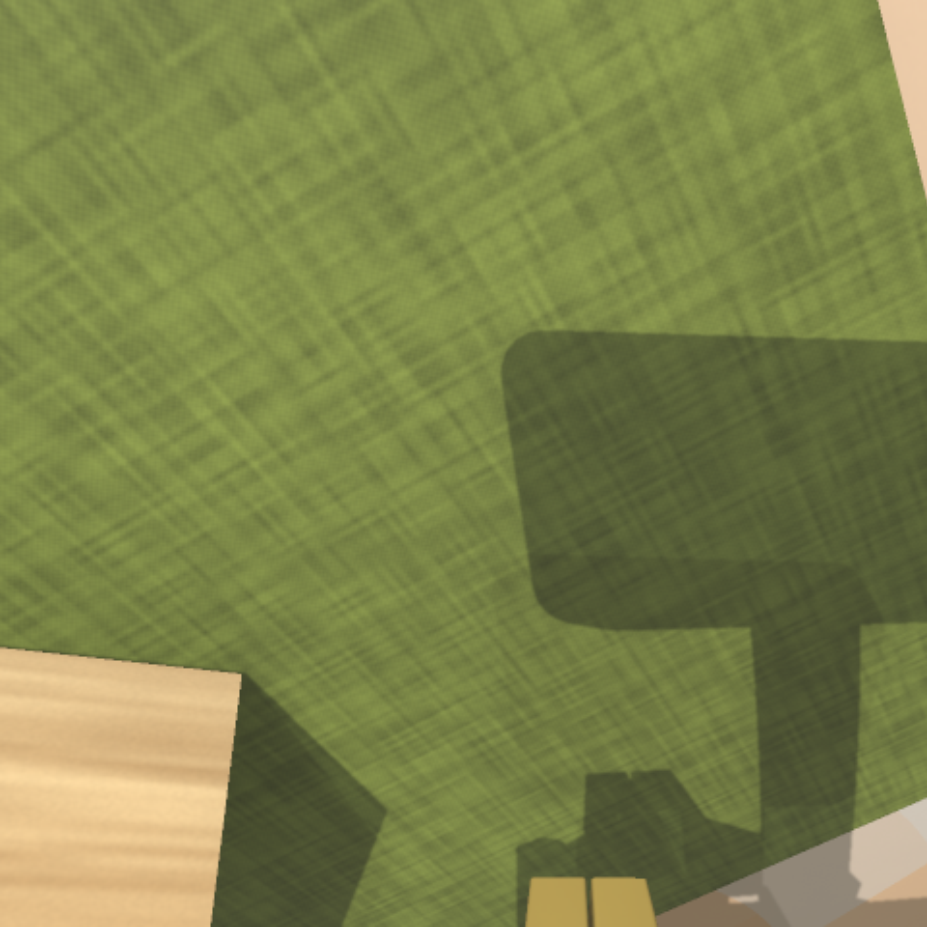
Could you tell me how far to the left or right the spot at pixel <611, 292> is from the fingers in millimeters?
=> right: 2 millimetres
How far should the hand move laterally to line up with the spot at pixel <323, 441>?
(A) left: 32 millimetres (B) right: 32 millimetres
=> A
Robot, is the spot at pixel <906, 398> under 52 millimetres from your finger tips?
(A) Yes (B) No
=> B
